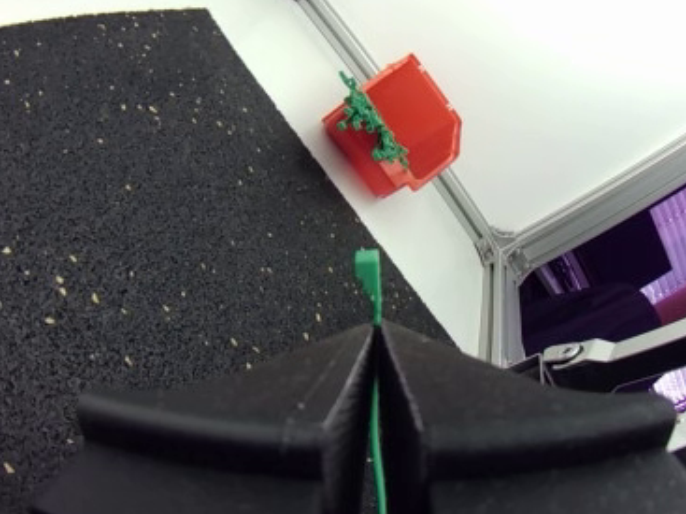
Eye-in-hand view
Prompt: camera to the red box at (x=425, y=114) distance pls
Report lengths in m.
Response: 0.660 meters

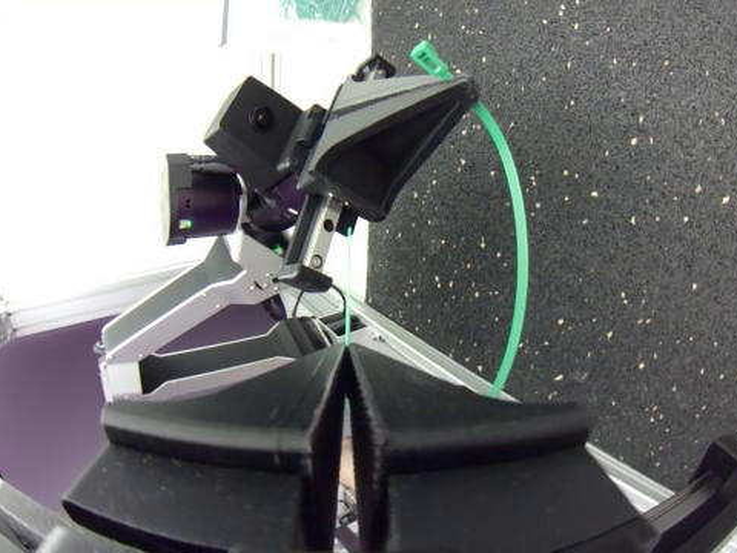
Prompt: camera to pixel (x=406, y=298) distance pls
Report lengths in m.
Response: 0.482 meters

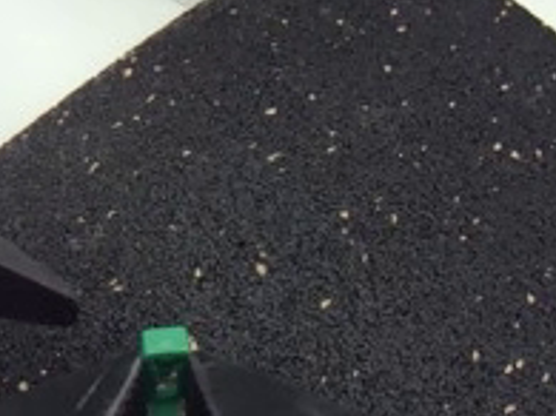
Prompt: camera to pixel (x=457, y=155) distance pls
Report lengths in m.
Response: 0.350 meters

